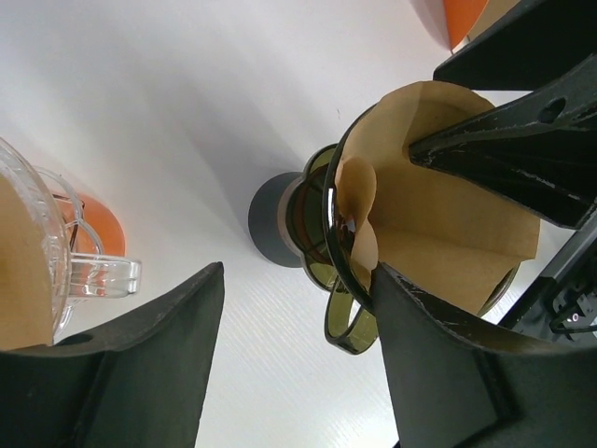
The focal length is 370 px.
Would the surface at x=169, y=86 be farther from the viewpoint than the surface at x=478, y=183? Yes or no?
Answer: yes
